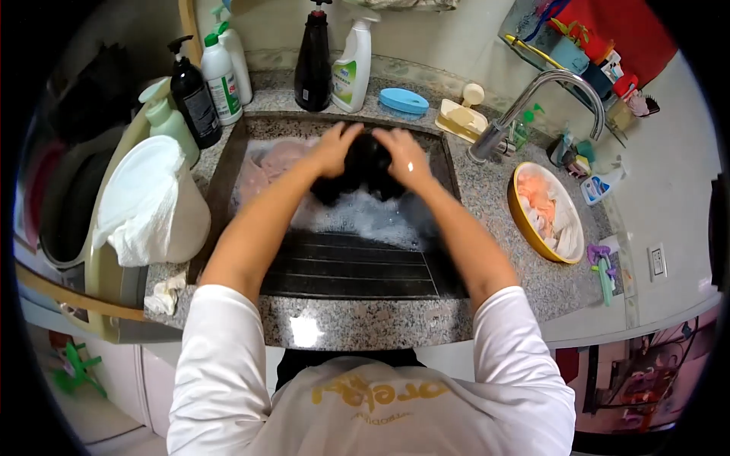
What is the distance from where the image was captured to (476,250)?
30.0 cm

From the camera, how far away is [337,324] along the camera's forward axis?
32.2cm

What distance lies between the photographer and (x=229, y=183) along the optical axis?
0.459m

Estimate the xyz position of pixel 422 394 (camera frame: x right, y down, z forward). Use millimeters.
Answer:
(60, 191, 221)

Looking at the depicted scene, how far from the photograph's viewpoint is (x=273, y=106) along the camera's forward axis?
0.452 metres

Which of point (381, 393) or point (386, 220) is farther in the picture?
point (386, 220)

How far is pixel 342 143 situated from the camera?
1.310ft

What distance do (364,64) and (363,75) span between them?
26 mm

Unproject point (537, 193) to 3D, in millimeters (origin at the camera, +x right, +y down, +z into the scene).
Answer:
(440, -101, 503)

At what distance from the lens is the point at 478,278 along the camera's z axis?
0.953ft

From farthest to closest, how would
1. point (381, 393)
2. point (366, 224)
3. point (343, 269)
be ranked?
point (366, 224) > point (343, 269) > point (381, 393)

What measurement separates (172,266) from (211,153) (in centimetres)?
24.0

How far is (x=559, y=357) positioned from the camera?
3.742 feet

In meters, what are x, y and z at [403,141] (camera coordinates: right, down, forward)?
(0.059, -0.168, 0.411)

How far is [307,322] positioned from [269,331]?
60 millimetres

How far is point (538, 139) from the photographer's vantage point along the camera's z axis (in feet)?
2.027

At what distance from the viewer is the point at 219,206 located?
42.4 centimetres

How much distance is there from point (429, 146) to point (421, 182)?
0.885ft

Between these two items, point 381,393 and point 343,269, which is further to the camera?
point 343,269

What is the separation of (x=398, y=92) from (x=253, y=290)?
20.48 inches

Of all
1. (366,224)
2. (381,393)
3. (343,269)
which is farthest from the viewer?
(366,224)

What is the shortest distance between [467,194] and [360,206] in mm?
237

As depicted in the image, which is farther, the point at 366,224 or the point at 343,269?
the point at 366,224
